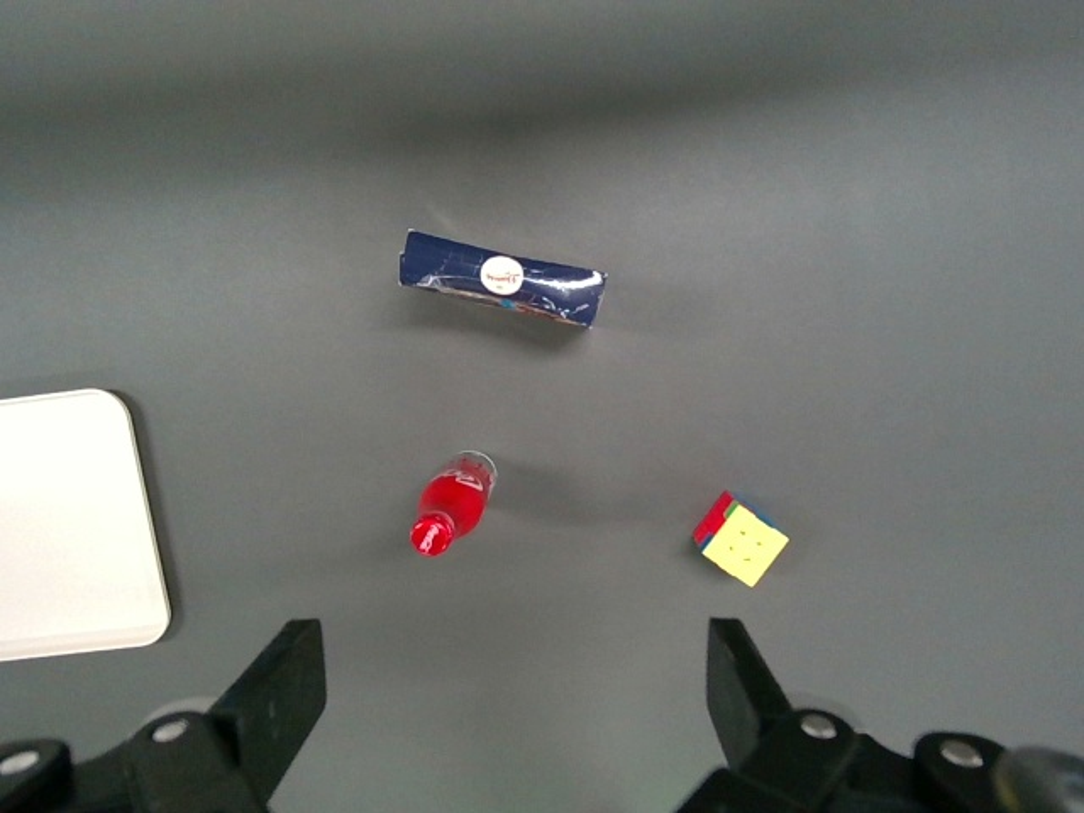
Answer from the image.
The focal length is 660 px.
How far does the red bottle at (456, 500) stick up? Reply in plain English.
It stands 18.6 cm high.

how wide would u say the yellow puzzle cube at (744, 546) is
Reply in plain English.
That'd be about 5.9 cm.

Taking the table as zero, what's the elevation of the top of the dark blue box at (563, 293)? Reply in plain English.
Its top is 12.8 cm up.

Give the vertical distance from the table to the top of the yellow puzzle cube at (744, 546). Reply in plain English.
It reaches 5.6 cm.

